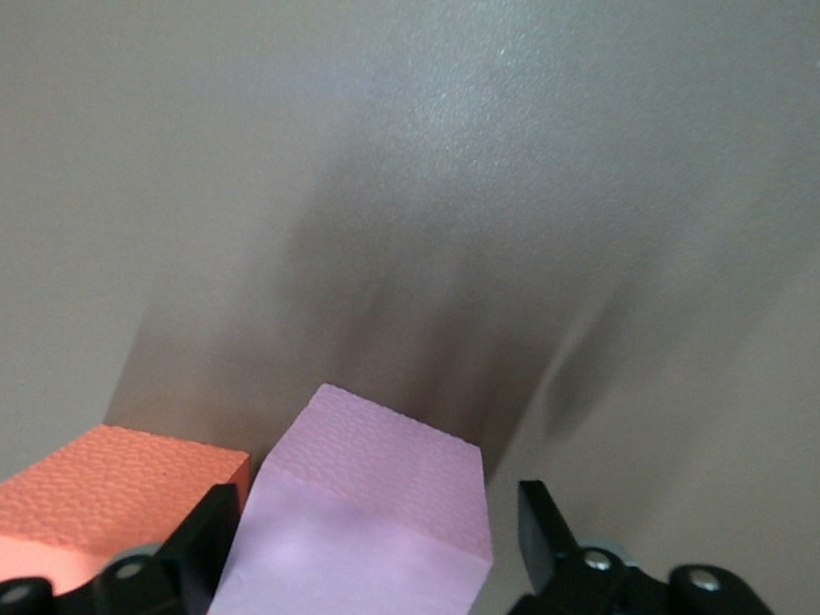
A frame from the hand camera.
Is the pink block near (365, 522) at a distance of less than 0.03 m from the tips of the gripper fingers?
Nope.
